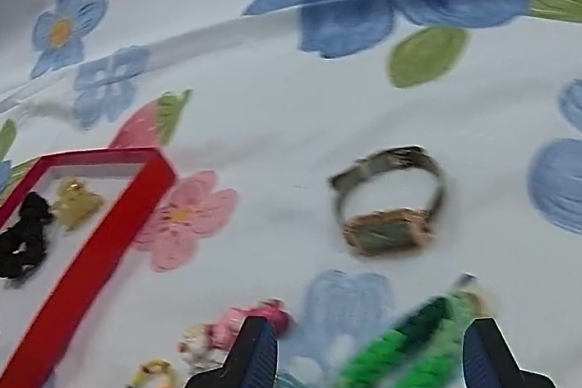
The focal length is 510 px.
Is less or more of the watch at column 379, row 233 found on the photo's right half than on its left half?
more

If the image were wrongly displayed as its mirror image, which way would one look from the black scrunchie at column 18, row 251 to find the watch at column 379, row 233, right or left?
left

